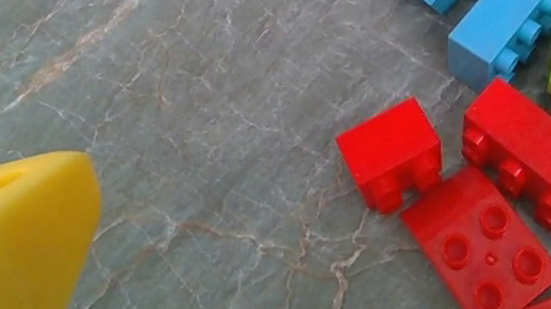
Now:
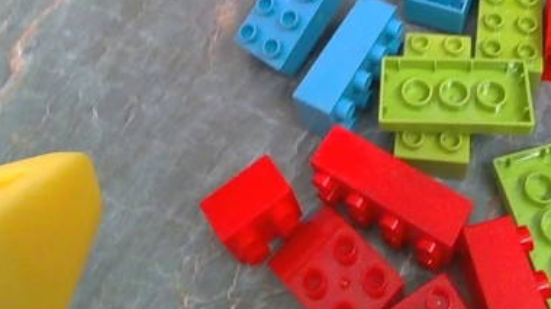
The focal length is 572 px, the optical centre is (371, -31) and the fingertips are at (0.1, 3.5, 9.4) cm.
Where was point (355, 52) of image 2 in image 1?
out of view
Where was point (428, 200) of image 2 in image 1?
out of view
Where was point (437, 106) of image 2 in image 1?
out of view
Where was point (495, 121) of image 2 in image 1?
out of view
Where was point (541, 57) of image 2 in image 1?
out of view
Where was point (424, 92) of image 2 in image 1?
out of view
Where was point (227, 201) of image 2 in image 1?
[367, 142]
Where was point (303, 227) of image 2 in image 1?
[443, 183]
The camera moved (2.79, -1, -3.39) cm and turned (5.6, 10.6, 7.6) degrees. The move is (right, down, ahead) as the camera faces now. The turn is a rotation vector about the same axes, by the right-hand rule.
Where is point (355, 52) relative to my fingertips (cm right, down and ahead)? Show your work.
Match in image 1: out of view, so can't triangulate
Depth ≈ 26.0 cm
Right of the camera = (x − centre x) × depth / focal length = (355 − 371) × 26.0 / 572 = -0.7 cm
Down from the camera = (y − centre y) × depth / focal length = (52 − (-31)) × 26.0 / 572 = 3.8 cm
Offset = (right, down, depth) − fingertips = (-0.7, 3.8, 26.0) − (0.1, 3.5, 9.4) = (-0.8, 0.3, 16.6) cm
Between the fingers? no
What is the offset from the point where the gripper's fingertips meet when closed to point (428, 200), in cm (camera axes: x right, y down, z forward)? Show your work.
Match in image 1: out of view, so can't triangulate
Depth ≈ 21.5 cm
Right of the camera = (x − centre x) × depth / focal length = (428 − 371) × 21.5 / 572 = 2.1 cm
Down from the camera = (y − centre y) × depth / focal length = (200 − (-31)) × 21.5 / 572 = 8.7 cm
Offset = (right, down, depth) − fingertips = (2.1, 8.7, 21.5) − (0.1, 3.5, 9.4) = (2.0, 5.2, 12.1) cm
Between the fingers? no
